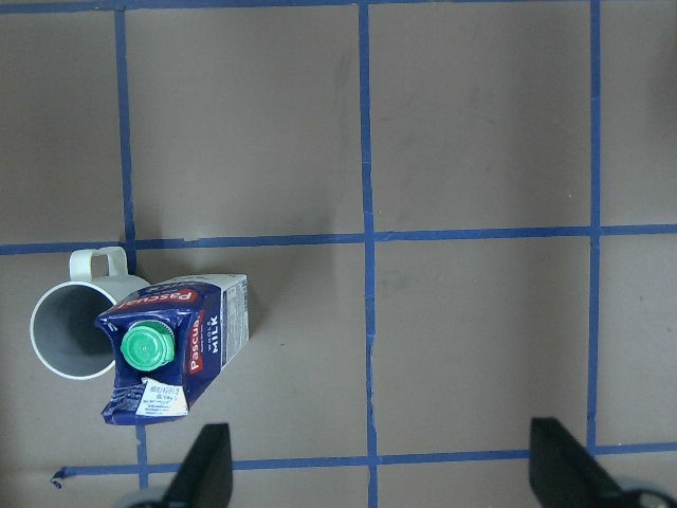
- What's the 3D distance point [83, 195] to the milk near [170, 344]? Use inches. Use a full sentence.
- The milk near [170, 344] lies at a distance from point [83, 195] of about 10.5 inches.
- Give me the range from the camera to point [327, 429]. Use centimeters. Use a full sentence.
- Along the camera's viewing axis, point [327, 429] is 52.3 centimeters out.
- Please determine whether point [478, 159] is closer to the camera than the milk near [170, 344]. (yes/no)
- No.
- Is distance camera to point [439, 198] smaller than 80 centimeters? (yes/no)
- Yes.
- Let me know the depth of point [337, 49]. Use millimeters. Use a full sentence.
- The range from the camera to point [337, 49] is 494 millimeters.
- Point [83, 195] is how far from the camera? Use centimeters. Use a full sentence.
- The estimated depth of point [83, 195] from the camera is 49.9 centimeters.
